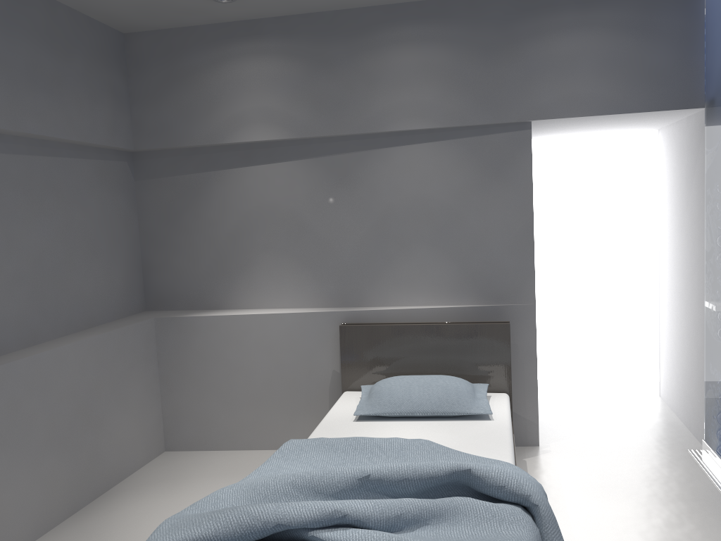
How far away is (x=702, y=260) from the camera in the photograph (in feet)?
12.1

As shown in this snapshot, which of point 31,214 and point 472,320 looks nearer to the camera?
point 31,214

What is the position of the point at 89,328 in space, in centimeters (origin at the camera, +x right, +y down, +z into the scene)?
(-163, 35, 376)

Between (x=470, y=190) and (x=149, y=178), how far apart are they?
2166 mm

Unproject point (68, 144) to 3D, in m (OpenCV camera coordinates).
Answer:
(-1.70, -0.73, 3.63)

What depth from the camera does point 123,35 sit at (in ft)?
13.3

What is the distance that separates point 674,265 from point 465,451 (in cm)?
239

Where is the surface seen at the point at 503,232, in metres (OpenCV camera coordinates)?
(0.88, -0.23, 3.82)

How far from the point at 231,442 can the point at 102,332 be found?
1115mm

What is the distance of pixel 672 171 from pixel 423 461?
285 cm

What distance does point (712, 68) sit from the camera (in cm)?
335

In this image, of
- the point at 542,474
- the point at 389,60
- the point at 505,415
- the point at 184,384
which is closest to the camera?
the point at 505,415

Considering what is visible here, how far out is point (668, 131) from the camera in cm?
431

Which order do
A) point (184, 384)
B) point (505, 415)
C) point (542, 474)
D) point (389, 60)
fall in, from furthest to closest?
point (184, 384), point (389, 60), point (542, 474), point (505, 415)

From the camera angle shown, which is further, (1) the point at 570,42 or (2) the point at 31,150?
(1) the point at 570,42

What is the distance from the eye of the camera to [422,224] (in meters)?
3.91

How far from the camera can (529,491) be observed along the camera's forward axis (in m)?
2.14

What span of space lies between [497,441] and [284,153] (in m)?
2.24

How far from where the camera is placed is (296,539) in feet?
6.67

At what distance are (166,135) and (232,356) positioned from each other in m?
1.50

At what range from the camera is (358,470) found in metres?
2.30

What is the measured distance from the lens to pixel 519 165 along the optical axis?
148 inches

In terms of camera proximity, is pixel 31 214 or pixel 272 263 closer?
pixel 31 214
